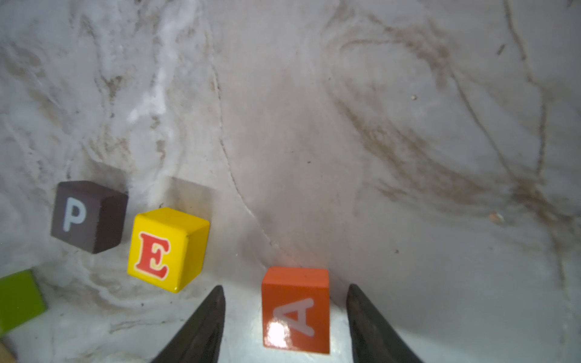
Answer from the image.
In this photo, the way the cube at 89,206 must go, left or right, to reach the block at 295,289 is right.
Considering only the image's vertical axis, the way the block at 295,289 lies from the cube at 89,206 is down.
